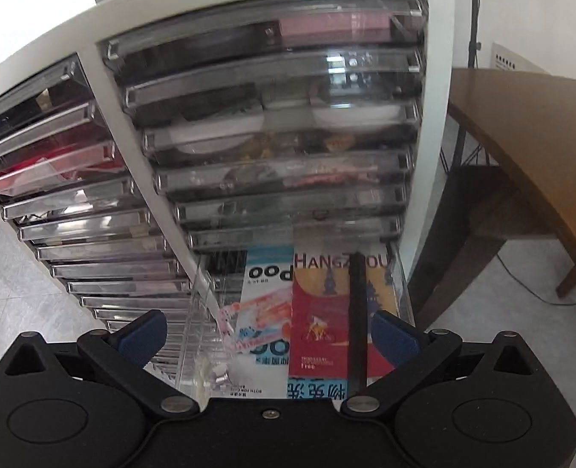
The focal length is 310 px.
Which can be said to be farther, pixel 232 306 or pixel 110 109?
pixel 232 306

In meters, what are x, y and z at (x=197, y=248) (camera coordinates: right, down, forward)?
(-0.102, 0.016, 0.348)

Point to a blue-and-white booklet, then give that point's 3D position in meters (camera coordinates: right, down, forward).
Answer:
(267, 273), at (-0.024, 0.046, 0.372)

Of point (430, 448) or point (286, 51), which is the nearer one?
point (430, 448)

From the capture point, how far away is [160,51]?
0.190m

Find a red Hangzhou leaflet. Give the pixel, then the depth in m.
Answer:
[316, 322], 0.321 m

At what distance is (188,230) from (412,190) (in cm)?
23.5

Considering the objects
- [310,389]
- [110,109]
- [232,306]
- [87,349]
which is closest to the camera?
[87,349]

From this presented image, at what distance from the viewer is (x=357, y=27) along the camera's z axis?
18.2 centimetres

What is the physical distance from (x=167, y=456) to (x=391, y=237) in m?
0.332

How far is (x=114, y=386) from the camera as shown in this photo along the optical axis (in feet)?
0.190

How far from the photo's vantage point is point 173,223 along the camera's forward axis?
0.317 meters

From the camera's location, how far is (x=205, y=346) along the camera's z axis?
31.7 cm

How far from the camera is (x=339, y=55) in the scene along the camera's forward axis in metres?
0.194

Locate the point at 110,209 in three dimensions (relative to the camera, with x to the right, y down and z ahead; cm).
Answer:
(-19.6, -2.8, 31.2)

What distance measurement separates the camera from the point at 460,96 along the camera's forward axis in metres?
0.237

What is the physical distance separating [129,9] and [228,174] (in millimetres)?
167

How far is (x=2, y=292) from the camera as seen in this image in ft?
3.669

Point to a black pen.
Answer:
[357,322]

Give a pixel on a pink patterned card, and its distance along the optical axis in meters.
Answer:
(257, 317), 0.332 meters

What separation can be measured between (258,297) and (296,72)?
0.787 feet

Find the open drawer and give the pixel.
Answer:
(205, 317)
